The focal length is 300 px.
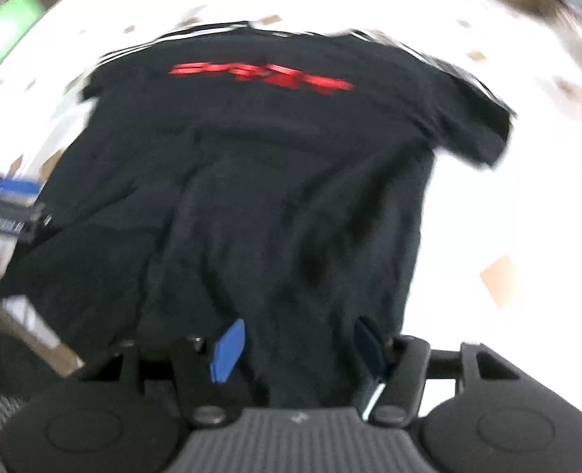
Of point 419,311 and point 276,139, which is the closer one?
point 419,311

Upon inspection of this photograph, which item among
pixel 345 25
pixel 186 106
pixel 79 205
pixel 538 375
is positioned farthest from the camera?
pixel 345 25

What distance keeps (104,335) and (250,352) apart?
0.128 m

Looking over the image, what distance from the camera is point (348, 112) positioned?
28.8 centimetres

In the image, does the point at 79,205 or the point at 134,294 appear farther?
the point at 79,205

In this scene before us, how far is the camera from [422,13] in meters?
0.473

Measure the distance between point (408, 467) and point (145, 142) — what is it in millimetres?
346

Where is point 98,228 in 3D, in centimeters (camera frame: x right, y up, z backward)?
(-18.9, 1.0, -25.8)

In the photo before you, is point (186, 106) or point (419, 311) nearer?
point (419, 311)

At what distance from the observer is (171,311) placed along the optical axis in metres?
0.220

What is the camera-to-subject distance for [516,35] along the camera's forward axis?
43.8 centimetres

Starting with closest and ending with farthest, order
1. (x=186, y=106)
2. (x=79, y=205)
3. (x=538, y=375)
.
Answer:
(x=538, y=375) < (x=79, y=205) < (x=186, y=106)

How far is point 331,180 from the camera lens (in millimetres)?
258

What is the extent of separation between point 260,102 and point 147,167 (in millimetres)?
134

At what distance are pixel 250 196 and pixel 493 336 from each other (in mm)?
236

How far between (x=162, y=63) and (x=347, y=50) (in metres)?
0.257

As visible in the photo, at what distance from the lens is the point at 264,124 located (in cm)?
28.9

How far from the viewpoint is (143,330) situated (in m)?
0.214

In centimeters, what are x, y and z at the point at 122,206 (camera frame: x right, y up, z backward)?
(-16.4, 3.1, -26.6)

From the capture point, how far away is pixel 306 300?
0.221 metres

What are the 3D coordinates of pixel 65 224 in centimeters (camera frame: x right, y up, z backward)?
(-24.3, 1.6, -26.4)

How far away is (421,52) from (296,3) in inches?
10.57

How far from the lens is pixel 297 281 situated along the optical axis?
227 mm
